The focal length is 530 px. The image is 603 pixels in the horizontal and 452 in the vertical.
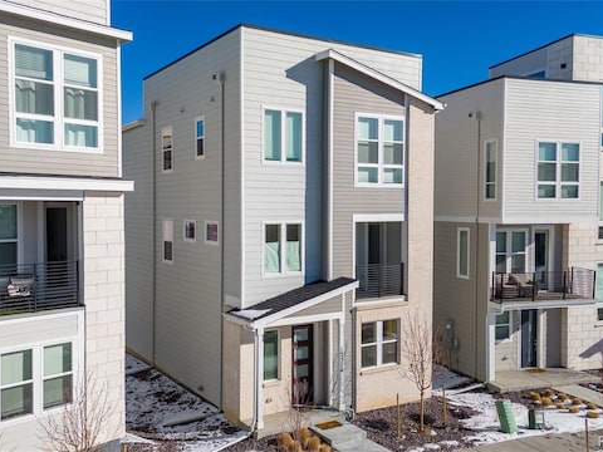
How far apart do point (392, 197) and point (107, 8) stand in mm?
9546

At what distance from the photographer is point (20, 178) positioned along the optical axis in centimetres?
975

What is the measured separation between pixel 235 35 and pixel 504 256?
12.4 m

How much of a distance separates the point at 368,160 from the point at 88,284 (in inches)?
350

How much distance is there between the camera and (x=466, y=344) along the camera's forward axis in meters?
19.9

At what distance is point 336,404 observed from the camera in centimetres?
1533

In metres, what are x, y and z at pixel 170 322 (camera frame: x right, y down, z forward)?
(-4.54, 3.32, 18.12)

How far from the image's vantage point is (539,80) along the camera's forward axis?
18753 mm

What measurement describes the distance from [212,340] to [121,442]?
448 cm

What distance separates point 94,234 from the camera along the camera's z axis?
36.2 ft

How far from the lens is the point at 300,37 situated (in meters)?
15.1

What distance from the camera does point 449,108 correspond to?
20875 millimetres

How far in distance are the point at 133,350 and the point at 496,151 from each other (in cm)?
1559

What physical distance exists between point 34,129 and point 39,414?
18.7 ft

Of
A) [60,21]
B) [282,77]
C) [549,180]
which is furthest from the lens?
[549,180]

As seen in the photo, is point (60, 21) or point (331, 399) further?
point (331, 399)

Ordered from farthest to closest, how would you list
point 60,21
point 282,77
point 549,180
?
point 549,180
point 282,77
point 60,21

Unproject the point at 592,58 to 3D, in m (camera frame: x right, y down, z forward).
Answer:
(10.81, -6.25, 20.26)

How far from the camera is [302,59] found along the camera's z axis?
49.6ft

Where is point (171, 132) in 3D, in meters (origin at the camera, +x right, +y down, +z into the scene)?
(-4.40, -3.16, 17.74)

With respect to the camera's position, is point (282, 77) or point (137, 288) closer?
point (282, 77)

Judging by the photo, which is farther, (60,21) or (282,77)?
(282,77)

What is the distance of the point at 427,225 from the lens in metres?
17.2
